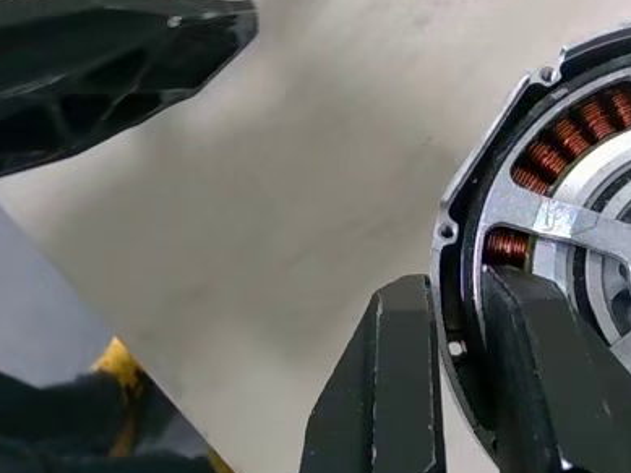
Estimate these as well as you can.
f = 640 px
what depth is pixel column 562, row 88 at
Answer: About 9.6 centimeters.
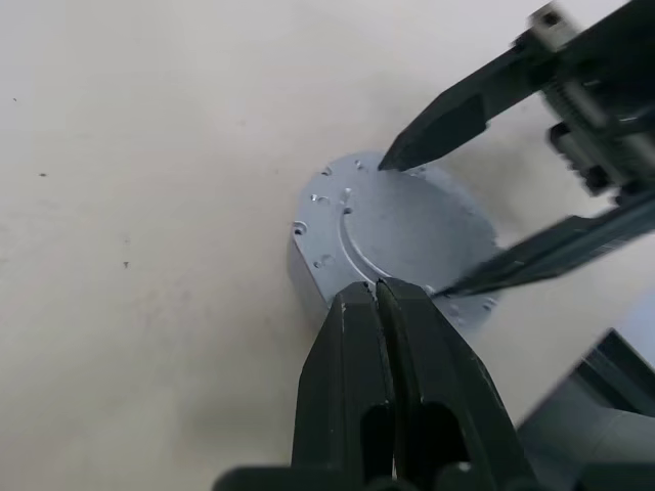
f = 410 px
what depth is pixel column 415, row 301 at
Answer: About 8.0 centimeters.
